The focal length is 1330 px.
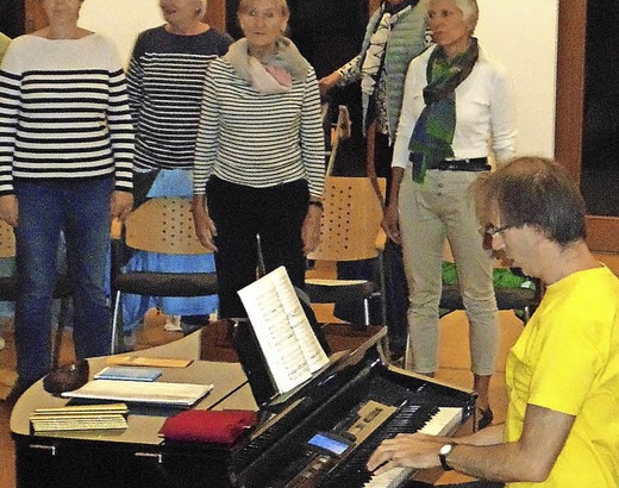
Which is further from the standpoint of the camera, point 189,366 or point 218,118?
point 218,118

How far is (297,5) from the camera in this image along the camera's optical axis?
8306 millimetres

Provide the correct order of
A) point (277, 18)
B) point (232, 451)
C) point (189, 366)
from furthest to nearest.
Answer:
1. point (277, 18)
2. point (189, 366)
3. point (232, 451)

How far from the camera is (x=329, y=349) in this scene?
2.98m

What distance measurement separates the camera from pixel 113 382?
281cm

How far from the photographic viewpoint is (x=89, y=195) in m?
4.58

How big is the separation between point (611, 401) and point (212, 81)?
2.42m

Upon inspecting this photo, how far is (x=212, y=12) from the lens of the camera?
8319 mm

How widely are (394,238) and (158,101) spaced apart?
1.10 meters

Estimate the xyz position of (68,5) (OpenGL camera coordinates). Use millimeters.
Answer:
(-813, 805, -4498)

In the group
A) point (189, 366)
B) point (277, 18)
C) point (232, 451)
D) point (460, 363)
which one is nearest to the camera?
point (232, 451)

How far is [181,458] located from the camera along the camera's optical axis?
238 centimetres

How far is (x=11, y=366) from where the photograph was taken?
18.0ft

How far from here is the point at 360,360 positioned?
3.04 m

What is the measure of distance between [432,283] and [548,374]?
95.0 inches

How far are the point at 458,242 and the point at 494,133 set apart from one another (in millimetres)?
390

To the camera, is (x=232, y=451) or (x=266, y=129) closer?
(x=232, y=451)

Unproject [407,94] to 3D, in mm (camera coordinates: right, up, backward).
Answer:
(347, 527, -4709)

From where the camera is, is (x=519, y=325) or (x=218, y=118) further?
(x=519, y=325)

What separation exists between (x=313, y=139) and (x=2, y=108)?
105 cm

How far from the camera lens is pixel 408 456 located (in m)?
2.52

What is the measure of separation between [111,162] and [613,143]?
4.20 meters

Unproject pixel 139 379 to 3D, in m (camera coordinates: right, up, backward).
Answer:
(-0.36, -0.29, -2.84)
